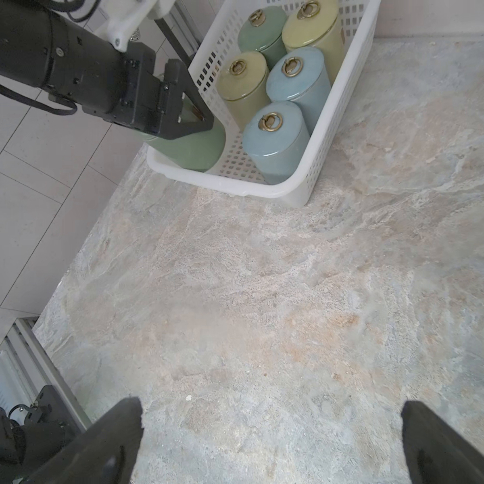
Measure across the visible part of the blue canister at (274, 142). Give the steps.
Real span ~ 7.4 cm
Endpoints: (252, 159), (304, 122)
Span in pixels = sqrt((304 - 252)**2 + (159 - 122)**2) = 64 px
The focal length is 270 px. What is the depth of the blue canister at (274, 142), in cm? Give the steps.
Distance from the camera = focal length * real span / span in pixels = 270 * 7.4 / 64 = 31.2 cm
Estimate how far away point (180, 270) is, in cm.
46.1
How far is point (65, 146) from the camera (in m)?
0.576
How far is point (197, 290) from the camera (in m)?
0.431
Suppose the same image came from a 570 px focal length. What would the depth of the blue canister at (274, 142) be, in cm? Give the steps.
Distance from the camera = focal length * real span / span in pixels = 570 * 7.4 / 64 = 65.9 cm
